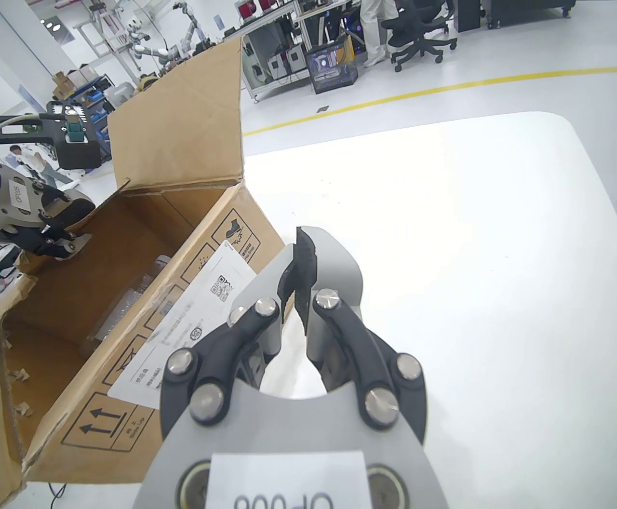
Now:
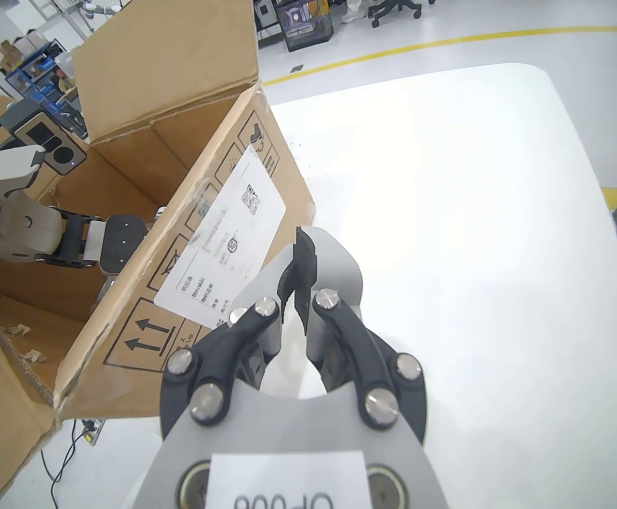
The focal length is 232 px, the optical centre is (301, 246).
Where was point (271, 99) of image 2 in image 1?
[297, 135]
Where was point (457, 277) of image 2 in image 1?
[484, 320]
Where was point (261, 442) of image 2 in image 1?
on the gripper
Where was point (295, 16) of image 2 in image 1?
[322, 62]
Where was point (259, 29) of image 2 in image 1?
[289, 73]
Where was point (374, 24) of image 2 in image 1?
[396, 69]
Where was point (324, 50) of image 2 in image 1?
[348, 92]
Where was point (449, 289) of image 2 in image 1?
[476, 332]
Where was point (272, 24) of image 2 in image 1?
[301, 69]
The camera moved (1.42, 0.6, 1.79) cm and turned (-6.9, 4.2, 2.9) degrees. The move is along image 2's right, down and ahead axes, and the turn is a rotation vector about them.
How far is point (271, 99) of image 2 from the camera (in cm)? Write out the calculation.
Match in image 1: (297, 135)
Lens distortion: small
Corrected for the turn = (297, 135) rotated by (6.9, -4.2, -2.9) degrees = (272, 99)
Disparity in x = 272 - 271 = 1 px, too small to triangulate
Estimated depth ≈ 192.8 cm
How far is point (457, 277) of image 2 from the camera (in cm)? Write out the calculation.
Match in image 1: (484, 320)
Lens distortion: too large to triangulate
Estimated depth ≈ 20.2 cm
